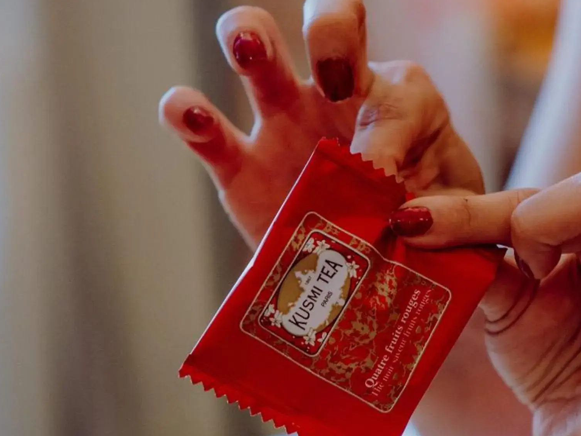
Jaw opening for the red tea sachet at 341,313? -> ~6.2 cm.
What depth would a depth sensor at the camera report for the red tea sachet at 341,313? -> ~44.5 cm.
